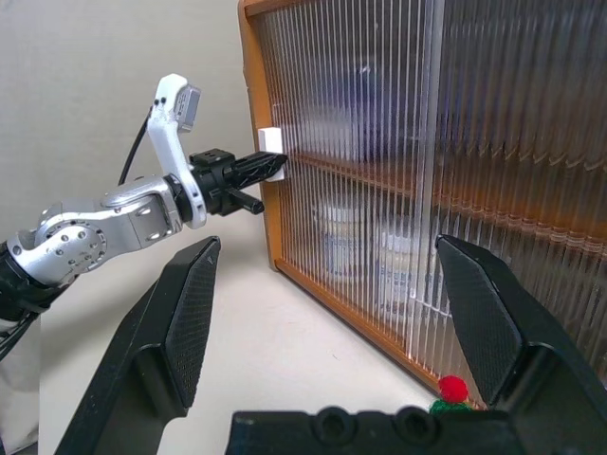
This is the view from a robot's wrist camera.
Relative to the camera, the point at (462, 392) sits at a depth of 18.3 cm.
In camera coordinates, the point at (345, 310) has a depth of 36.6 cm.
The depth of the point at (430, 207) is 24.8 cm.
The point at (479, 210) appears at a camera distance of 22.0 cm.
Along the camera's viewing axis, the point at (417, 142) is 23.9 cm out.
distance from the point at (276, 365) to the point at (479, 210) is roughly 22.0 cm
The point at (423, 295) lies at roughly 27.7 cm from the camera.
